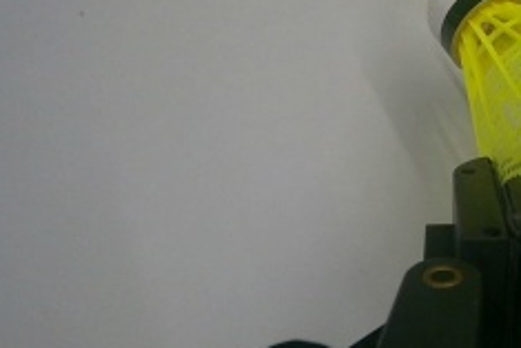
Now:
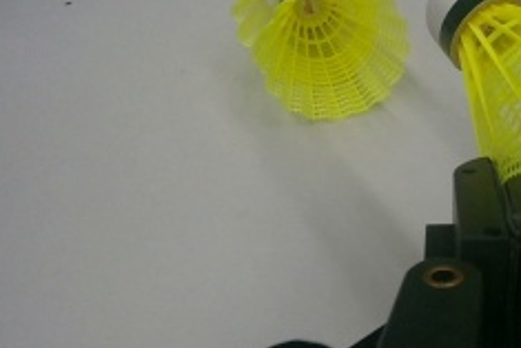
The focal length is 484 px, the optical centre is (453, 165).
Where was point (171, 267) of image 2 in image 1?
[285, 120]
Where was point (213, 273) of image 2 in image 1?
[330, 135]
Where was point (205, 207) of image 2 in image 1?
[321, 60]
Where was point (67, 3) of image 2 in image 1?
out of view
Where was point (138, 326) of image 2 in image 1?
[250, 179]
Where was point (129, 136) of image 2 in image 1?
out of view
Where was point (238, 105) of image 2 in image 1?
out of view
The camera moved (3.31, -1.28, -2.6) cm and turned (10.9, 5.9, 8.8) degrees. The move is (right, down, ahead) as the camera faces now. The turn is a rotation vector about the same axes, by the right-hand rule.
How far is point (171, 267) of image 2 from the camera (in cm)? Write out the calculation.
In image 1: (285, 120)
Lens distortion: small
Without the rotation = (285, 120) rotated by (-10.9, -5.9, -8.8) degrees = (228, 244)
Parallax in x = 228 − 171 = 57 px
Pixels from centre = 228 − 453 = -225 px
Depth = (focal length × move right − pixels from centre × move ahead) ÷ parallax = (484 × 3.31 − (-225) × (-2.6)) ÷ 57 = (1602.04 − 585) ÷ 57 = 1017.04 ÷ 57 = 17.8 cm
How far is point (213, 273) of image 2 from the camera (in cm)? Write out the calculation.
In image 1: (330, 135)
Lens distortion: small
Without the rotation = (330, 135) rotated by (-10.9, -5.9, -8.8) degrees = (278, 252)
Parallax in x = 278 − 213 = 65 px
Pixels from centre = 278 − 453 = -175 px
Depth = (focal length × move right − pixels from centre × move ahead) ÷ parallax = (484 × 3.31 − (-175) × (-2.6)) ÷ 65 = (1602.04 − 455) ÷ 65 = 1147.04 ÷ 65 = 17.6 cm
